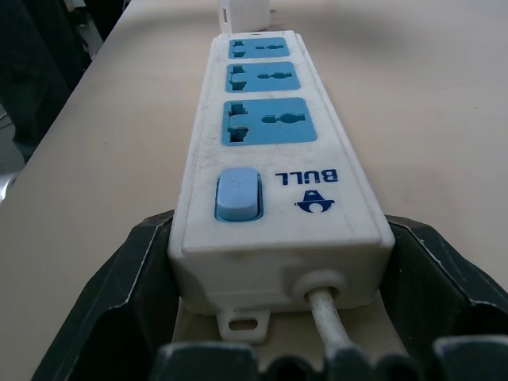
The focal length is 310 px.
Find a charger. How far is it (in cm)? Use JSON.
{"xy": [281, 229], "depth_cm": 7.4}
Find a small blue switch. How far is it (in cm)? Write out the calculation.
Location: (236, 202)
Opposite edges: (217, 194), (258, 194)
Apparent span = 258 - 217 = 41 px
Physical span ≈ 1.0 cm
Distance from the camera = focal length * physical span / apparent span = 310 * 1.0 / 41 = 7.6 cm
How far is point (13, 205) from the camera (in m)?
0.127
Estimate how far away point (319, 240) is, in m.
0.072
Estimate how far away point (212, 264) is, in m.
0.073
